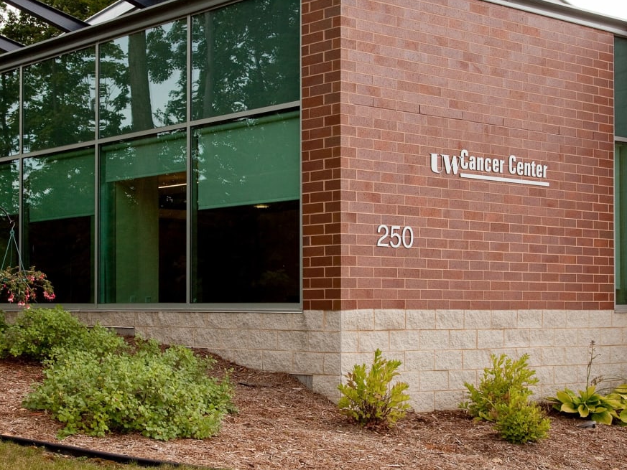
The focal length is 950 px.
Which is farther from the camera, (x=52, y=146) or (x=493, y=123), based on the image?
(x=52, y=146)

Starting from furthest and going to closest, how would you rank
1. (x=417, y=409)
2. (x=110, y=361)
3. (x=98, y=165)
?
1. (x=98, y=165)
2. (x=417, y=409)
3. (x=110, y=361)

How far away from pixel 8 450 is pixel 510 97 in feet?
22.2

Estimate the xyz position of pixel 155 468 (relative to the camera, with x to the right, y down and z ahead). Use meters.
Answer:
(-1.06, 1.57, 6.39)

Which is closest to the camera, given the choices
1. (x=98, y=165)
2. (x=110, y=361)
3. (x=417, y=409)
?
(x=110, y=361)

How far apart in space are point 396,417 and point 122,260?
4.55 metres

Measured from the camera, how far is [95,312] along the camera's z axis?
38.8 ft

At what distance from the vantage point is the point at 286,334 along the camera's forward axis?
9.68m

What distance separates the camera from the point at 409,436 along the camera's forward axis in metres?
8.54

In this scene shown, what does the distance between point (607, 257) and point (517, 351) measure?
6.07ft

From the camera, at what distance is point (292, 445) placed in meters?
7.48

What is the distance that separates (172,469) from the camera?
6353mm

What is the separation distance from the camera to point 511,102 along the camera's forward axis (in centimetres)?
1079

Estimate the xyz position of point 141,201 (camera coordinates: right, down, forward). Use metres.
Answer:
(-2.11, -0.40, 11.51)

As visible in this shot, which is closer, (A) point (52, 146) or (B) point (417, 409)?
(B) point (417, 409)

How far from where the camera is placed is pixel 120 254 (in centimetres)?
1173

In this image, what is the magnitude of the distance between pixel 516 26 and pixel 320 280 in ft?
12.8

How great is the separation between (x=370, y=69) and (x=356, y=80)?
0.23 m

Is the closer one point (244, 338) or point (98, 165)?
point (244, 338)

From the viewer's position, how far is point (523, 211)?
10790 mm

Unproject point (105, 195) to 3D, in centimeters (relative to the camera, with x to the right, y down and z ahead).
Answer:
(-264, -50, 1194)

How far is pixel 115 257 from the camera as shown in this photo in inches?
464

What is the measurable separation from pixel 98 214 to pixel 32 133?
2028 millimetres
